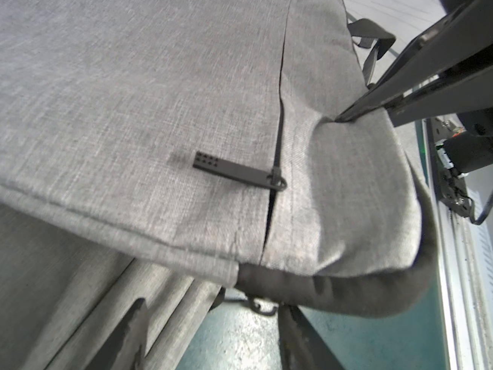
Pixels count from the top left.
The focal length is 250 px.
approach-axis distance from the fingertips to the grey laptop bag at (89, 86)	5.5 centimetres
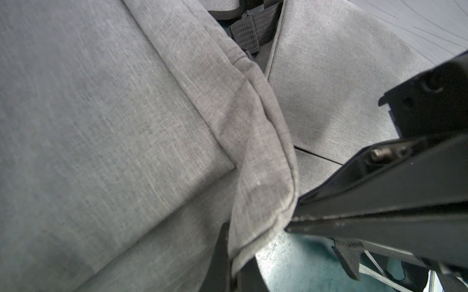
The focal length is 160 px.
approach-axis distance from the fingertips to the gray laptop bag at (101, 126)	1.9 centimetres
